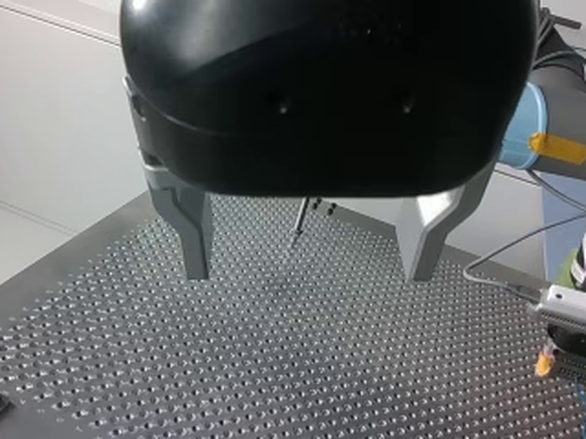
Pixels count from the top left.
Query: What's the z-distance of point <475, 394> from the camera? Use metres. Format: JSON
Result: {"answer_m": 0.680}
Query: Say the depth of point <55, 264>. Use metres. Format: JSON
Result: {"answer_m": 0.683}
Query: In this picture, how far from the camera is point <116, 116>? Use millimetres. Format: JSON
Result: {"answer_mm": 1668}
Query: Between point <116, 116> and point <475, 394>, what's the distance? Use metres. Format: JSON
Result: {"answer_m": 1.348}
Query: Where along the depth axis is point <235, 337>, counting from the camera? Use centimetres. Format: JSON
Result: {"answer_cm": 65.4}
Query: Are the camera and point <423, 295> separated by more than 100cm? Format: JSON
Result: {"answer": false}
